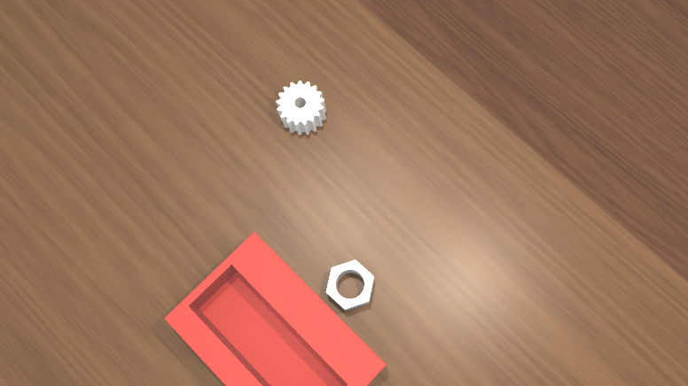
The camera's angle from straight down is 14°.
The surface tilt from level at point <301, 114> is 0°.
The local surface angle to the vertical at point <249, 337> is 90°.
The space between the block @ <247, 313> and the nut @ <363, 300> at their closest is 0.6 cm.
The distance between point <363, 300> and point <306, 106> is 15.5 cm.
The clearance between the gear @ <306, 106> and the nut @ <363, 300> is 11.1 cm.
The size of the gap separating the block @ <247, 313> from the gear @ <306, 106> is 8.9 cm.
